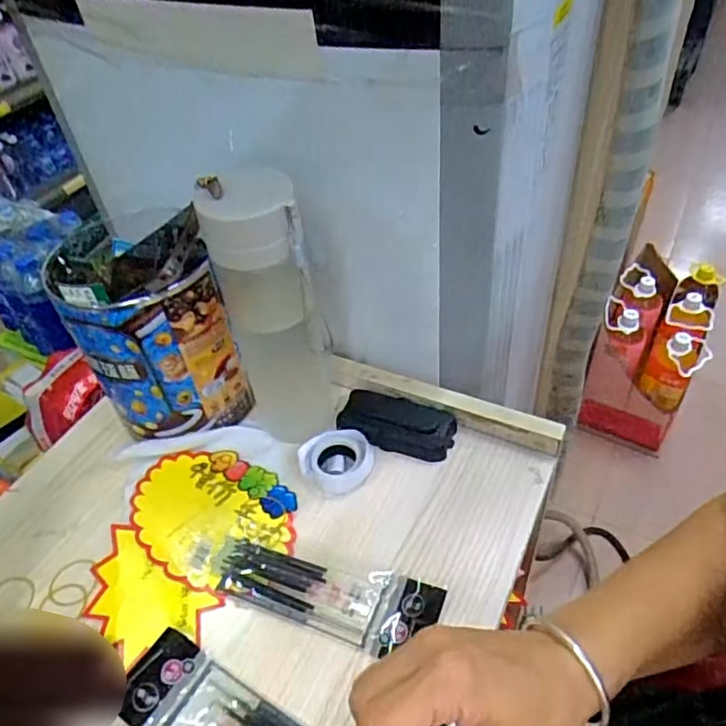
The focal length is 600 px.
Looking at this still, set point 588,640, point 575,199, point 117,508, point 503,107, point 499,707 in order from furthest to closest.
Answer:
point 575,199, point 117,508, point 503,107, point 588,640, point 499,707

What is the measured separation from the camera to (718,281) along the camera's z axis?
1230mm

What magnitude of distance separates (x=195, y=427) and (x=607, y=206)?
49.2 cm

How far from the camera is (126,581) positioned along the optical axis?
485mm

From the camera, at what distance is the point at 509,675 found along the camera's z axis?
0.917 ft

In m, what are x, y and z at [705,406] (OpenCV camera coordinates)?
(0.705, 0.090, 1.233)

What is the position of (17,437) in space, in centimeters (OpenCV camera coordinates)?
(-55.1, 11.9, 95.7)

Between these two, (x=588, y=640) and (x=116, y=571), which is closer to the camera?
(x=588, y=640)

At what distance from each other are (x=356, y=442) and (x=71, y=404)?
0.424 meters

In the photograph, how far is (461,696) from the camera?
0.268 metres

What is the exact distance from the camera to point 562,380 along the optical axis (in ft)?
2.770

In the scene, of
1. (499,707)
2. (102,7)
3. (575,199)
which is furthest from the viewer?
(575,199)

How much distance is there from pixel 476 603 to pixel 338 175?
37.9 cm

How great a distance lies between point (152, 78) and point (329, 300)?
0.794ft

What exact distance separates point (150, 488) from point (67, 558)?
3.32 inches

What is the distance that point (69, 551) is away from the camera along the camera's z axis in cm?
50.8

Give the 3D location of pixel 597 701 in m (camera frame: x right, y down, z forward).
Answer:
(0.116, 0.168, 0.297)

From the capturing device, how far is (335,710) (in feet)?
1.337

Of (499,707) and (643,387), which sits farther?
(643,387)

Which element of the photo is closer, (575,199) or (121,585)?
(121,585)

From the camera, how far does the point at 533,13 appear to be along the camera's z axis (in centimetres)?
39.4

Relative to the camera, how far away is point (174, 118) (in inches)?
21.20

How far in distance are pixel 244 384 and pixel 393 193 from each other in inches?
9.12
